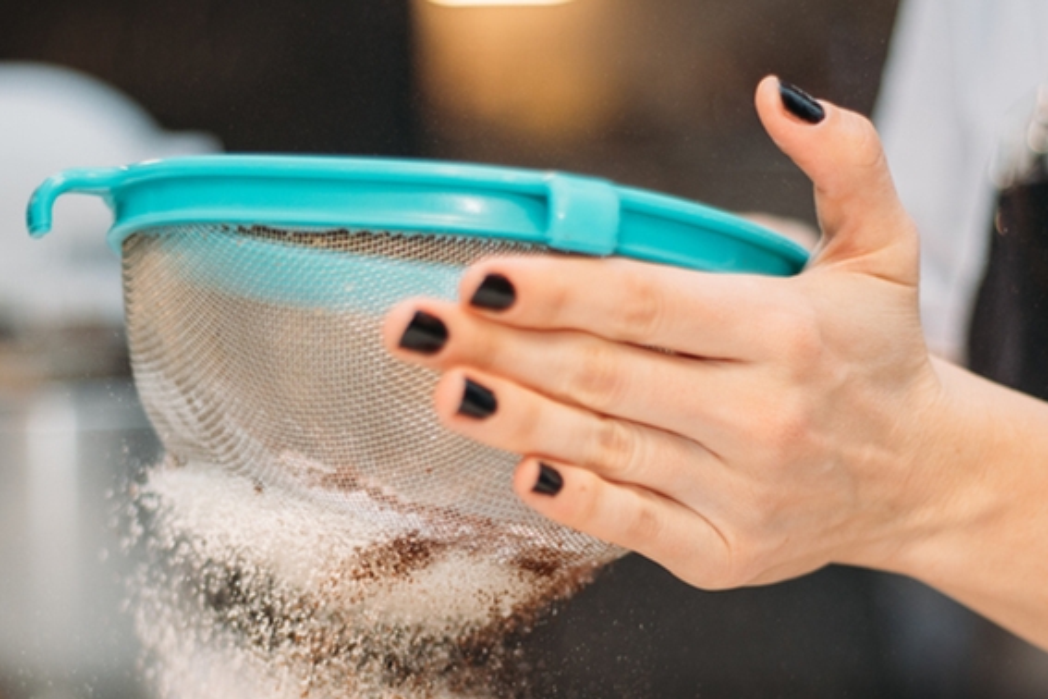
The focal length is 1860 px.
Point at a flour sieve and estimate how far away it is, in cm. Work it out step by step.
Pixel: (320, 302)
Edge pixels: (28, 222), (799, 269)
Span in pixels = sqrt((799 - 28)^2 + (269 - 222)^2) = 772 px
True span: about 18.5 cm
Depth = focal length * true span / span in pixels = 1860 * 18.5 / 772 = 44.6 cm
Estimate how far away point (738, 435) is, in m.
0.413
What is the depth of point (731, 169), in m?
0.572
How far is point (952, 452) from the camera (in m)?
0.460
